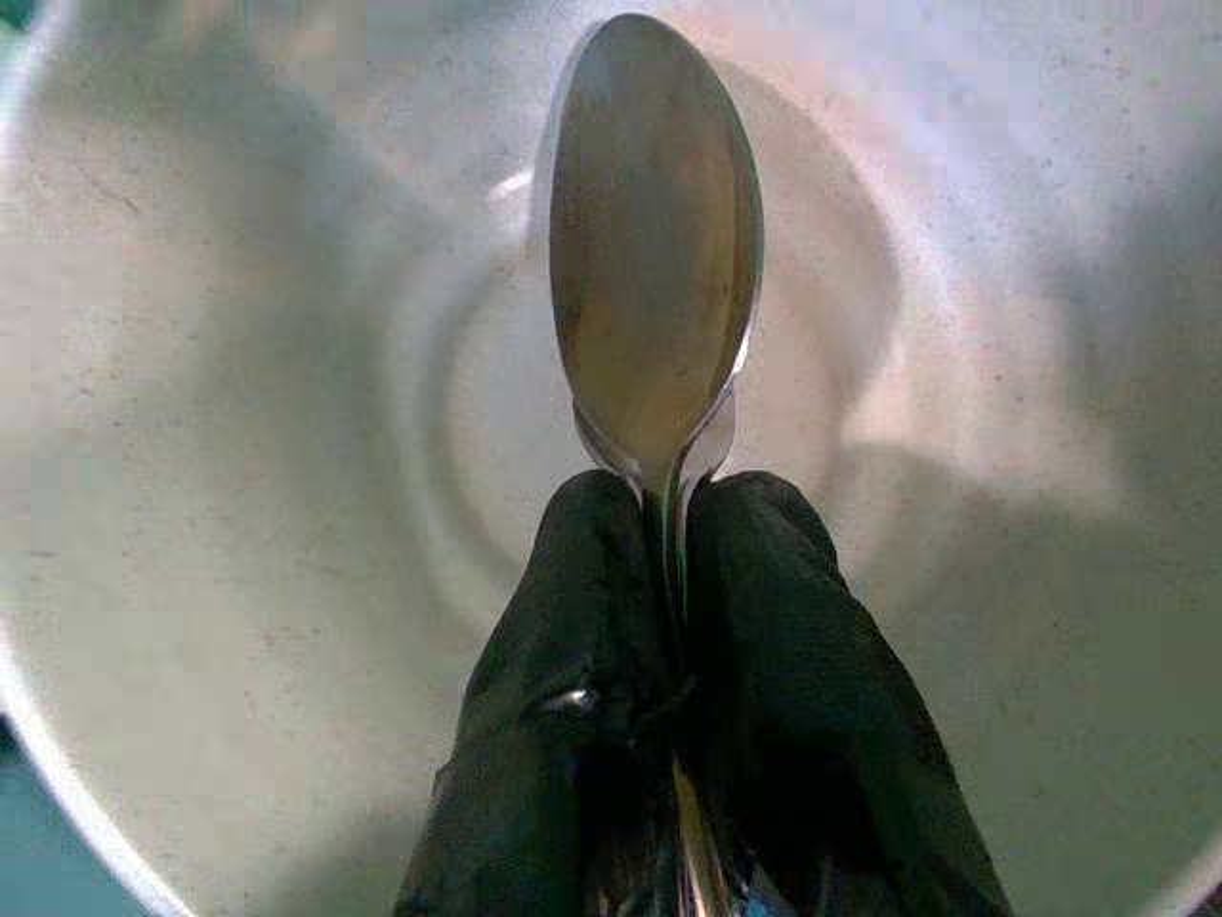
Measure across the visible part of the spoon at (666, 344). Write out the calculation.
Actual size ≈ 2.5 cm
Edges: (560, 344), (745, 344)
Size in the image = 745 - 560 = 185 px
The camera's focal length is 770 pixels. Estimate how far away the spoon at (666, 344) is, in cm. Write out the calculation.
Distance from the camera = focal length * actual size / size in the image = 770 * 2.5 / 185 = 10.4 cm
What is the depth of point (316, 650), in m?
0.117
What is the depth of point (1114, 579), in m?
0.105
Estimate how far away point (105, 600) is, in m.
0.101
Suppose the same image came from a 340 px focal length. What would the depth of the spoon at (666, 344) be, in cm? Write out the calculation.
Distance from the camera = focal length * actual size / size in the image = 340 * 2.5 / 185 = 4.6 cm
